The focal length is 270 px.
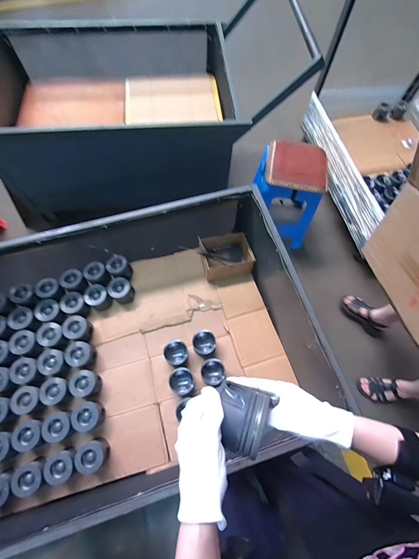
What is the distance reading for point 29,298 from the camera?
3.458 ft

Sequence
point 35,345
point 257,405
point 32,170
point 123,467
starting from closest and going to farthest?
point 257,405, point 123,467, point 35,345, point 32,170

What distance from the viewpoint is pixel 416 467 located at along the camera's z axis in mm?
325

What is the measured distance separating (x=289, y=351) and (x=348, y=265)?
0.793 metres

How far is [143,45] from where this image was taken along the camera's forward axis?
4.750 feet

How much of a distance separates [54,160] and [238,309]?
0.996 meters

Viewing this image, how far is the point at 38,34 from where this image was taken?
1.308m

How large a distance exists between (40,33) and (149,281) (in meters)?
1.332

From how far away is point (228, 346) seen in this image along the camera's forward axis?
1028 millimetres

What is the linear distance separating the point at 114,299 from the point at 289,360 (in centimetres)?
71.0

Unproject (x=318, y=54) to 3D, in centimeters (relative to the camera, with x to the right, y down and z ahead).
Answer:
(35.3, -72.9, 88.1)

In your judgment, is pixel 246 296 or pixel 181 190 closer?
pixel 246 296

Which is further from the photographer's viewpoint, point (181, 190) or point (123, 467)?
point (181, 190)

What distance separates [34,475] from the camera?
81.3cm

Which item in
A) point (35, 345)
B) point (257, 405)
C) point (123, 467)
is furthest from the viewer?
point (35, 345)

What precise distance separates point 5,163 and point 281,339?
4.446ft

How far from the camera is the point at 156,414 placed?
0.937m

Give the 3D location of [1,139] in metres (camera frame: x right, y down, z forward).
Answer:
(-0.798, -0.537, 1.044)

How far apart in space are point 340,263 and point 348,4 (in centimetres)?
114.6

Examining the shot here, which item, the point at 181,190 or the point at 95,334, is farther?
the point at 181,190

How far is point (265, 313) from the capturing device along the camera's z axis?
107.8 centimetres

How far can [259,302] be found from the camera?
3.587 feet

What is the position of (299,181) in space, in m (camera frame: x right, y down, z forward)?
(0.417, -0.454, 1.259)
